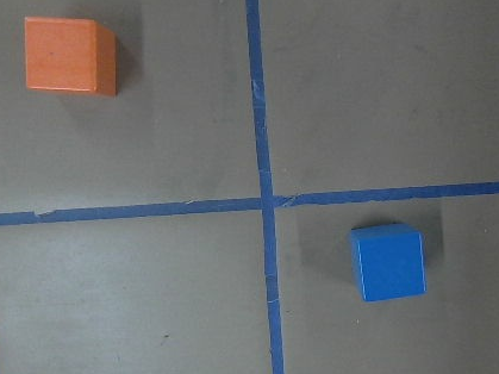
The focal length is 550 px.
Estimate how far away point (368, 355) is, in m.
0.480
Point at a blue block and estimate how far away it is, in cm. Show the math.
Position in the image: (387, 251)
Opposite edges: (385, 226), (391, 298)
Apparent size = sqrt((391 - 385)**2 + (298 - 226)**2) = 72 px
True size ~ 5.8 cm
Depth = focal length * true size / apparent size = 550 * 5.8 / 72 = 44.3 cm
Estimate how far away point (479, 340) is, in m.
0.481
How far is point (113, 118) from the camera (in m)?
0.439
